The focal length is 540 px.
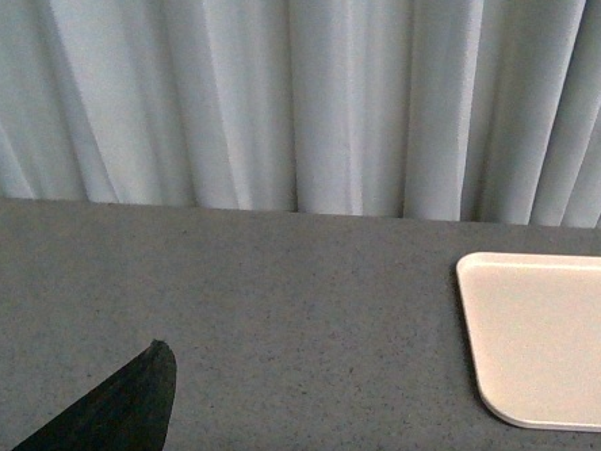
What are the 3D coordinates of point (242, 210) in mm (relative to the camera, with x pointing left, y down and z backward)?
(71, -18, -691)

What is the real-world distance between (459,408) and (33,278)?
439mm

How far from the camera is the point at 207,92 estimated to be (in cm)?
60.0

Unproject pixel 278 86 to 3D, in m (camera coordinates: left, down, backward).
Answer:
(0.024, -0.157, -0.622)

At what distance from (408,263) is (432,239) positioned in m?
0.07

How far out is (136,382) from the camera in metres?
0.09

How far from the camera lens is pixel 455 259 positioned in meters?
0.57

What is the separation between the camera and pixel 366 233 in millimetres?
631

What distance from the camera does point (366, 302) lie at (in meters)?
0.51

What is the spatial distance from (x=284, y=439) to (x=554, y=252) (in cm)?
37.5

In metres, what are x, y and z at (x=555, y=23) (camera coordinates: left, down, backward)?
(-0.240, -0.190, -0.498)

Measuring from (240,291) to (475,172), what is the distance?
0.32m

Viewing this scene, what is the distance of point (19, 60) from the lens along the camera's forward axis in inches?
25.05

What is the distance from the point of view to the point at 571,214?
0.62m

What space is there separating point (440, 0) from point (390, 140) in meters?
0.17

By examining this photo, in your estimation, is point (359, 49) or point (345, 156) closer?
point (359, 49)

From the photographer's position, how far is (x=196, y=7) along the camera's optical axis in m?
0.55

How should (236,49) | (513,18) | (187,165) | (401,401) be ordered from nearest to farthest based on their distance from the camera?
(401,401), (513,18), (236,49), (187,165)

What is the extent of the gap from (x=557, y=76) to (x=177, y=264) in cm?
43.2

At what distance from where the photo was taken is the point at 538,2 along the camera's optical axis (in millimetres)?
505

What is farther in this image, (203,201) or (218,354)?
(203,201)

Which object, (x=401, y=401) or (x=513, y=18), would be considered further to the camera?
(x=513, y=18)

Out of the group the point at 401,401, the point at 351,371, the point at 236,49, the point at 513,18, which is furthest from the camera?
the point at 236,49
